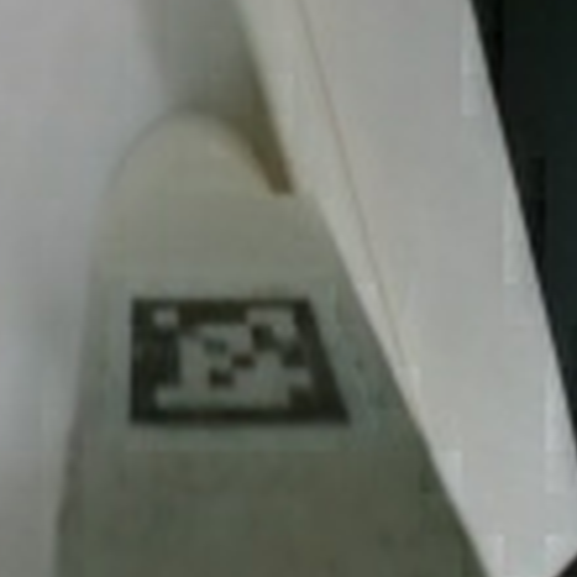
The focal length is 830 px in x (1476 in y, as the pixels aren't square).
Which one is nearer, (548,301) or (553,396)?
(553,396)

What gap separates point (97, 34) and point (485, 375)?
2.70 inches

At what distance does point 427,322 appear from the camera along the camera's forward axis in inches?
4.94

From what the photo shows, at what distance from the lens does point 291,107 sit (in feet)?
0.382

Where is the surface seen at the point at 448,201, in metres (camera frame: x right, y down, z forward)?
(0.023, -0.007, 0.122)

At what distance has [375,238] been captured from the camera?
0.399 feet

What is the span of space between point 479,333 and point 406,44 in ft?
0.090

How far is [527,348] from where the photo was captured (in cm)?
12.9

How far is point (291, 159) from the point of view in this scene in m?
0.118

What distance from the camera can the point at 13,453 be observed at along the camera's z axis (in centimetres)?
14.4

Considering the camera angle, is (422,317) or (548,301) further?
(548,301)

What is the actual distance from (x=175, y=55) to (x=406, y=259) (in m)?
0.044

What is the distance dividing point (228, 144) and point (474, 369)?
0.044 m

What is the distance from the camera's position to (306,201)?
11.7cm

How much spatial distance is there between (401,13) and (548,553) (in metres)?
0.055

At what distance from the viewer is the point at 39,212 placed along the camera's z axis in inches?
5.44

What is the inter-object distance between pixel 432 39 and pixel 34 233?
0.224 ft

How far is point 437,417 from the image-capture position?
128mm

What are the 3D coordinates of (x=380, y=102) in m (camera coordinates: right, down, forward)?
(0.013, -0.015, 0.118)

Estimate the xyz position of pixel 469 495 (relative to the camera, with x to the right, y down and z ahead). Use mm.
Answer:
(27, 18, 132)
